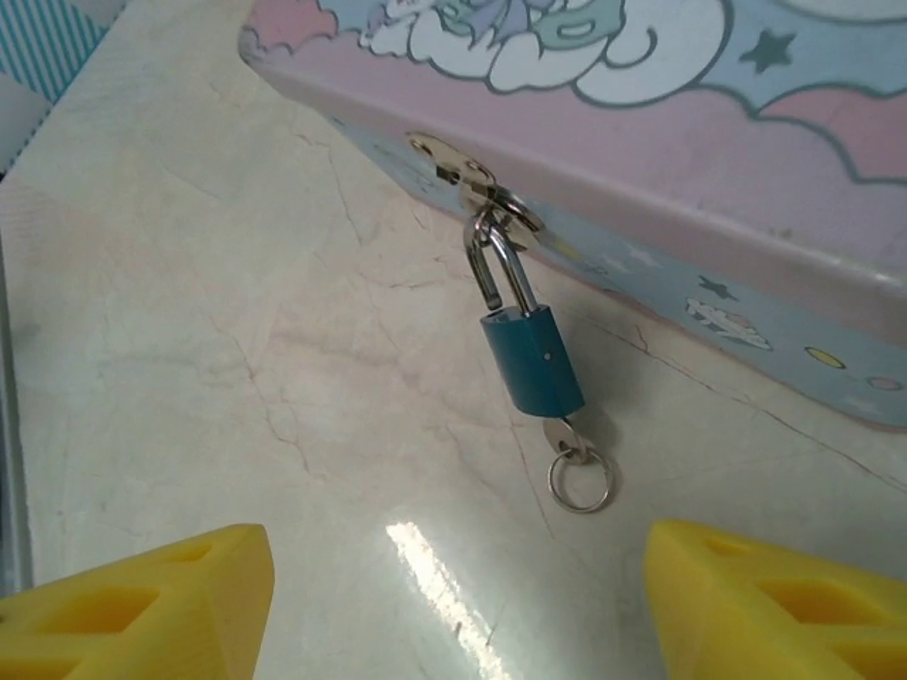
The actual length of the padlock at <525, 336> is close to 48 millimeters.
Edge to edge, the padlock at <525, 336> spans 16 millimeters.
